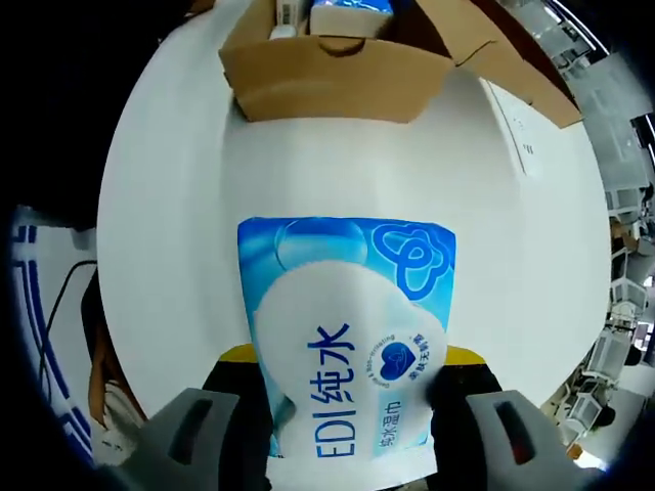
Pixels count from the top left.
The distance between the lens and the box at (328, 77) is 11.4 cm.
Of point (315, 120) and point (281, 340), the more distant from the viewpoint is point (315, 120).
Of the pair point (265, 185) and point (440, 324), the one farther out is point (265, 185).
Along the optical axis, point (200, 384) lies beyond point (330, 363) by 8.6 cm.
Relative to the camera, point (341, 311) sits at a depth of 6.7 cm.
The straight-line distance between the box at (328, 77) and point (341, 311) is 14.7 cm.
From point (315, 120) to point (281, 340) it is 18.0 cm.
